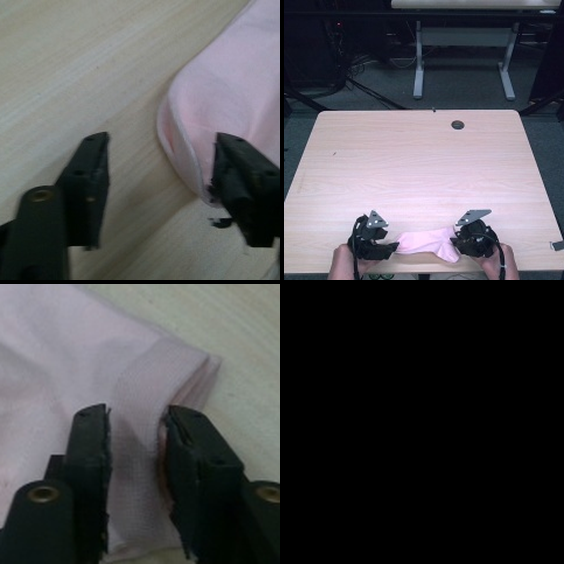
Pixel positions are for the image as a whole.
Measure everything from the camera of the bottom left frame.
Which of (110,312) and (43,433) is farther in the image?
(110,312)

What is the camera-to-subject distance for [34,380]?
0.350 feet

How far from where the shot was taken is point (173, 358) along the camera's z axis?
103 mm

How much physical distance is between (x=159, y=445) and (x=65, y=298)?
2.94 inches

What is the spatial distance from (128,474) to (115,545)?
0.084ft

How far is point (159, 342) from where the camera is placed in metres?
0.123

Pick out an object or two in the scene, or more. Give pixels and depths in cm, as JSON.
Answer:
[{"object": "sock", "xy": [0, 363], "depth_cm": 10.5}]

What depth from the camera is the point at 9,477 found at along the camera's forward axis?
9.9cm

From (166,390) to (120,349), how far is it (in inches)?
1.13

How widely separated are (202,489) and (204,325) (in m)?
0.081

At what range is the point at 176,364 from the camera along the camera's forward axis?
3.98 inches

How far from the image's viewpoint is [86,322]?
0.133m

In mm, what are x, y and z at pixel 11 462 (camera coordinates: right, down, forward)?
(-36, 11, 100)

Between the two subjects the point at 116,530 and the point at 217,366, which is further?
the point at 217,366

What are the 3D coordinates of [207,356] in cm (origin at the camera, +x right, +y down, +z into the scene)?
(1.8, -1.9, 10.3)

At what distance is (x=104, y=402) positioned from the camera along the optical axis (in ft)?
0.334

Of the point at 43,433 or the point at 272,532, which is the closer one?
the point at 272,532

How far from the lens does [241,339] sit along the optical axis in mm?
136
